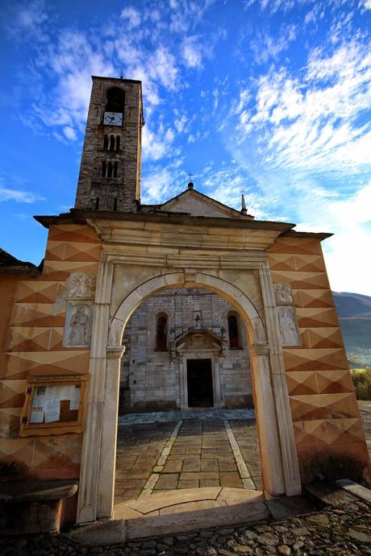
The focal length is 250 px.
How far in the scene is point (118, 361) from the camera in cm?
318

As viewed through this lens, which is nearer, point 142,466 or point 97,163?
point 142,466

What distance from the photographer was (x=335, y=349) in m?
3.57

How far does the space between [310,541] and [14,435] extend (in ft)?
10.1

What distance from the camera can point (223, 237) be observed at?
3.82 metres

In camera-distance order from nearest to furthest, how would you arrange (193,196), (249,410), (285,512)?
(285,512) < (249,410) < (193,196)

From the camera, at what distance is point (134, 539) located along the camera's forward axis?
2352mm

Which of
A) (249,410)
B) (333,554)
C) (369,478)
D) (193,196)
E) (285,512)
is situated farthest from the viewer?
(193,196)

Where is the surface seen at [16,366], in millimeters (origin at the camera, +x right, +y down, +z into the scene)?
(-1993, 1042, 2898)

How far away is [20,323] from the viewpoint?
3.06 meters

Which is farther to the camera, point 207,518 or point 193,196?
point 193,196

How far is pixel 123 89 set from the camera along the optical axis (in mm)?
20719

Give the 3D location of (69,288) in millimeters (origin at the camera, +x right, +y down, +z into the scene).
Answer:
(-1572, 148, 3338)

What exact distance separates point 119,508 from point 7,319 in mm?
2768

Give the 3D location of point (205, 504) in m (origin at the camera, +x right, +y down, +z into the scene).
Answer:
(0.25, 2.84, 3.08)

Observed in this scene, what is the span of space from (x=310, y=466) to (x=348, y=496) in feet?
1.52

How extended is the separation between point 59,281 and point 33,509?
2.39 meters

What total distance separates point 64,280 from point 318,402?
12.6ft

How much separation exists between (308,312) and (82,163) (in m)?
19.1

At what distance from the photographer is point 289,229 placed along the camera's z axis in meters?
3.89

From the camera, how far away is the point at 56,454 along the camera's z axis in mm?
2740

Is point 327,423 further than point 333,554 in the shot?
Yes

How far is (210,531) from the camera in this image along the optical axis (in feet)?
8.07
